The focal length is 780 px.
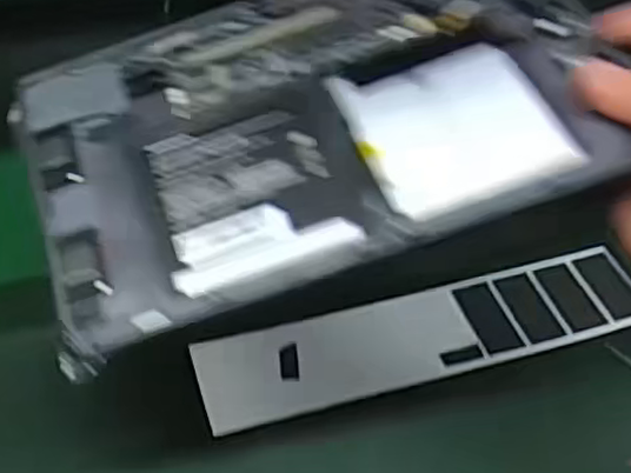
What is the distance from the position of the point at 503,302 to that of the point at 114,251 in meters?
0.252

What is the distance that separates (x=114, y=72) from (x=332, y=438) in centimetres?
21.6

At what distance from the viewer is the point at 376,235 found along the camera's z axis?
309 mm

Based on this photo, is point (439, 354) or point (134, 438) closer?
point (134, 438)

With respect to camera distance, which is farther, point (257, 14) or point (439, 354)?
point (439, 354)

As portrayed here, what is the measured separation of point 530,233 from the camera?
1.692 feet

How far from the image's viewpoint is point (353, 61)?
366 mm

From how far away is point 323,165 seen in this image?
1.089 feet

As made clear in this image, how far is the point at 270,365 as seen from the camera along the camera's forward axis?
43.1cm

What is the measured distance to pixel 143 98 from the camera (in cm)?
37.0

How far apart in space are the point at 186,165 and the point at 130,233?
4.1cm

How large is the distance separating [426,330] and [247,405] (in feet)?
0.380

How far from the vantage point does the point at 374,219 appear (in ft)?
1.025

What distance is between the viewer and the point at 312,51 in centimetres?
37.5

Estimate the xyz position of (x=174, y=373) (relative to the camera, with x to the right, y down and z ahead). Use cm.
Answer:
(-7.7, 7.5, 41.8)

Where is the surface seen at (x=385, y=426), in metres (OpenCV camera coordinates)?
(0.037, 0.102, 0.417)

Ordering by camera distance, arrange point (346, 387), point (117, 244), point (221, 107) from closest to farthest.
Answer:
point (117, 244), point (221, 107), point (346, 387)

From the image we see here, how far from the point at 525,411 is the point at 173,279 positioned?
0.736 feet

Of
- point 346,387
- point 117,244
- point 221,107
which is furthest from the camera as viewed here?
point 346,387

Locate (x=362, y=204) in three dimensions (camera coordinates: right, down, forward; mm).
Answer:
(18, -13, 317)

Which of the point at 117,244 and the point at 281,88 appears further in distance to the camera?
the point at 281,88

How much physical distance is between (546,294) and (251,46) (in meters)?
0.234

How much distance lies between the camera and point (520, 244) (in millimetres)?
514
